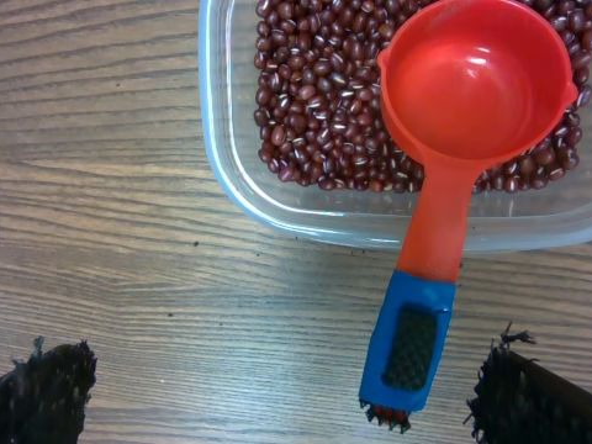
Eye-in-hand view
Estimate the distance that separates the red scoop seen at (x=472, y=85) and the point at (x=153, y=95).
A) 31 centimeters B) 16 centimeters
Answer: B) 16 centimeters
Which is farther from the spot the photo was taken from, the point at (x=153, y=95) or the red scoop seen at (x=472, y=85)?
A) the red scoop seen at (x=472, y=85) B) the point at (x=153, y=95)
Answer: B) the point at (x=153, y=95)
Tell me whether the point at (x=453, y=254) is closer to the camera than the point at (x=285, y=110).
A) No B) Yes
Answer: B) Yes
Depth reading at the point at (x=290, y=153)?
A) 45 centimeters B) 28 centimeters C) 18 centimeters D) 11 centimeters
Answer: C) 18 centimeters
